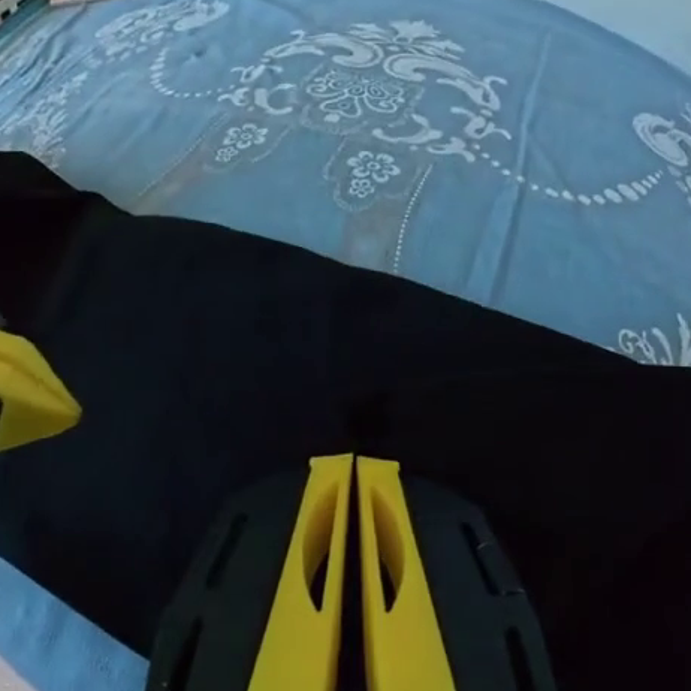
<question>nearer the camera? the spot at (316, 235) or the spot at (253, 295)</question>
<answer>The spot at (253, 295).</answer>
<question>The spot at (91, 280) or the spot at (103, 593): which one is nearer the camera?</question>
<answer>The spot at (103, 593).</answer>
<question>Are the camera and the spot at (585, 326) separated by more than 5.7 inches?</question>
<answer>Yes.</answer>
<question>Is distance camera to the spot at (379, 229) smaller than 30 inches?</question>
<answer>Yes.</answer>
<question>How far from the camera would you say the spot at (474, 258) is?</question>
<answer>13.2 inches.</answer>
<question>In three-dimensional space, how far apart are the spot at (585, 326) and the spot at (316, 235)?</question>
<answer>8.8 inches.</answer>
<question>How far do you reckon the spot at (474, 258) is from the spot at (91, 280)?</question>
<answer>12.0 inches.</answer>
